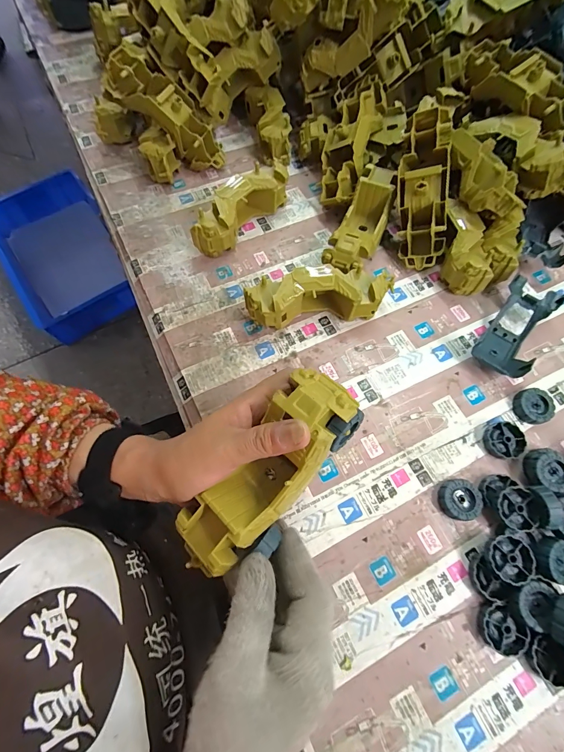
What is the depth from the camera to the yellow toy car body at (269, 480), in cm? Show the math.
Edges: (338, 382), (189, 565)
Real size across the line of sight ≈ 17.7 cm
Apparent size = √((338 − 189)² + (565 − 382)²) = 236 px
Focal length ≈ 340 px
Depth = focal length × real size ÷ apparent size = 340 × 17.7 ÷ 236 = 25.5 cm
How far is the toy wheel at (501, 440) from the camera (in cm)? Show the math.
Edges: (482, 440), (526, 440)
Real size across the line of sight ≈ 4.6 cm
Apparent size = 526 − 482 = 44 px
Depth = focal length × real size ÷ apparent size = 340 × 4.6 ÷ 44 = 35.5 cm
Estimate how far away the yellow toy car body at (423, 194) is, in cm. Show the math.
Edges: (427, 97), (417, 272)
Real size across the line of sight ≈ 21.3 cm
Apparent size = √((427 − 417)² + (272 − 97)²) = 175 px
Depth = focal length × real size ÷ apparent size = 340 × 21.3 ÷ 175 = 41.4 cm
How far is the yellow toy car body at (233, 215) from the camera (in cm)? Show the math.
Edges: (194, 245), (285, 167)
Real size across the line of sight ≈ 16.4 cm
Apparent size = √((285 − 194)² + (245 − 167)²) = 120 px
Depth = focal length × real size ÷ apparent size = 340 × 16.4 ÷ 120 = 46.5 cm
